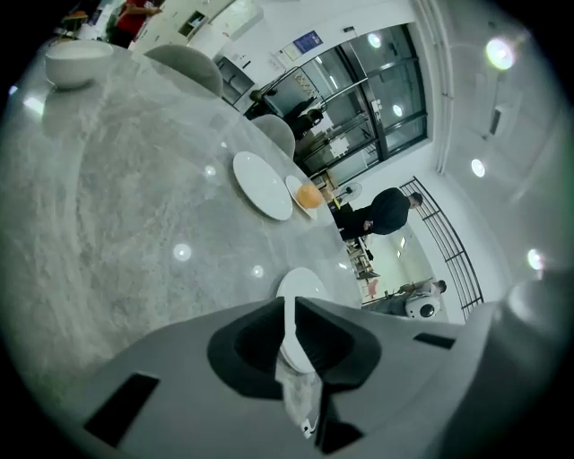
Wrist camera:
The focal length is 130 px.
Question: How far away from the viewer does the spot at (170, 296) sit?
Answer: 3.1 in

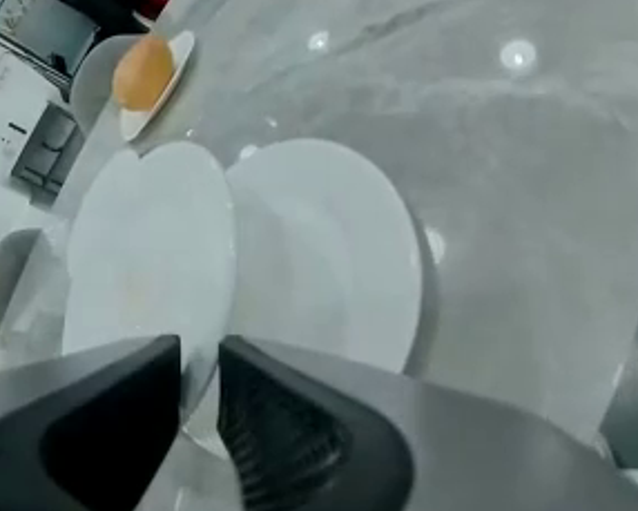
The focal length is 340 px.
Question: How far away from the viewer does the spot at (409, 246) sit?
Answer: 5.2 in

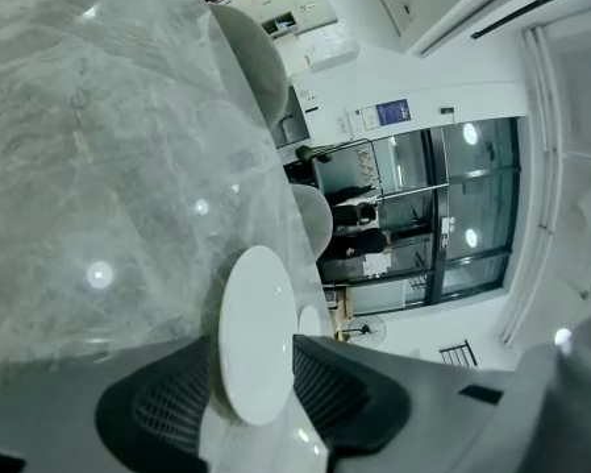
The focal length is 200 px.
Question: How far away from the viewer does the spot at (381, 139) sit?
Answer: 105.3 in

